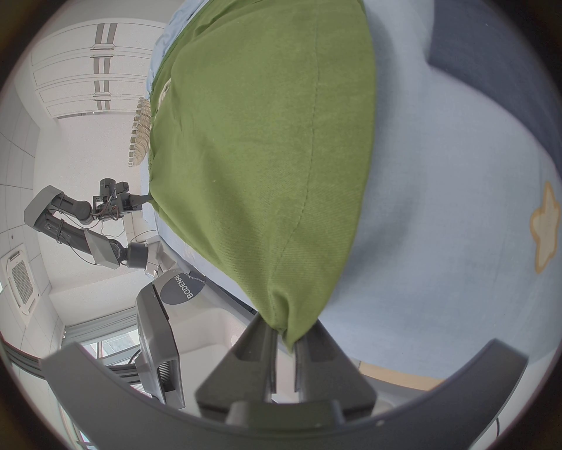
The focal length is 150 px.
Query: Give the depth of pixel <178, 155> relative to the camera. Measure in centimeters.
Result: 16.3cm
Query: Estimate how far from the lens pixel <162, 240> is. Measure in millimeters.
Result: 367mm
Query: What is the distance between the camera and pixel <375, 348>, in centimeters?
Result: 6.3cm
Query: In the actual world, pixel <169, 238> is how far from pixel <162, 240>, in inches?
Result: 3.6in
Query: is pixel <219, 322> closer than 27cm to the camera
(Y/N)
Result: Y
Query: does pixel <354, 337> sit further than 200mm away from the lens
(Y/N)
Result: N
